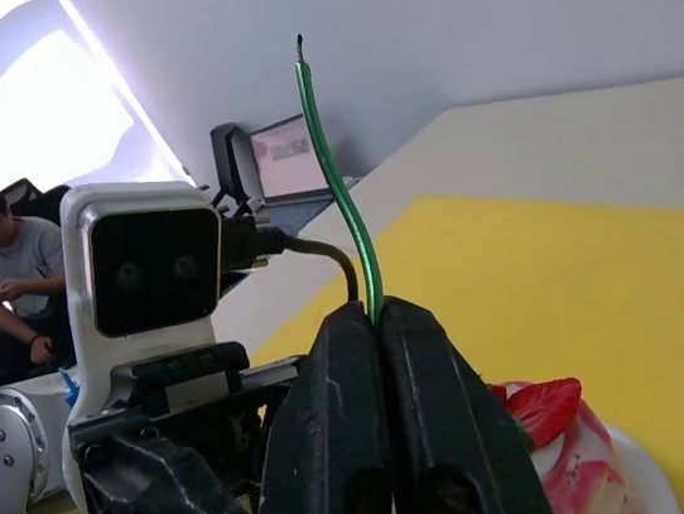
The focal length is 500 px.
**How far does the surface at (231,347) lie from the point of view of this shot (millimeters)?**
Looks like 164 millimeters.

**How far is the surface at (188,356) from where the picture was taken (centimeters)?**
That's 15.5 centimeters.

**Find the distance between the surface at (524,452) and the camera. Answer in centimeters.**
6.1 centimeters from the camera.

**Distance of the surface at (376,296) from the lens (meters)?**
The surface at (376,296) sits about 0.095 meters away.

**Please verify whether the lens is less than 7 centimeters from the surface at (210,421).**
nope

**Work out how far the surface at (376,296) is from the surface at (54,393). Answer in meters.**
Just about 0.198 meters.

